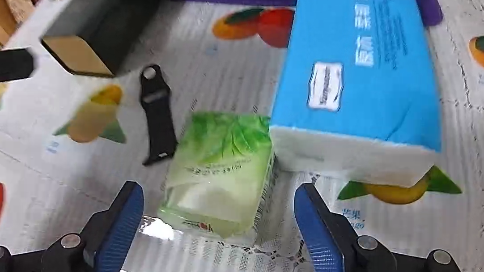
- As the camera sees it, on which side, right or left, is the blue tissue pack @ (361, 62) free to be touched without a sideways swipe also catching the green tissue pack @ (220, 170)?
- right
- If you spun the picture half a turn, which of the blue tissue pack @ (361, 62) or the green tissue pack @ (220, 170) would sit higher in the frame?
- the green tissue pack
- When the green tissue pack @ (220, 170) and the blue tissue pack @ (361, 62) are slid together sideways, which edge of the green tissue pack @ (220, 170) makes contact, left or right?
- right
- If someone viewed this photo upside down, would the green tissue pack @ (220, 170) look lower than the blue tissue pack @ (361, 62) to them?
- no
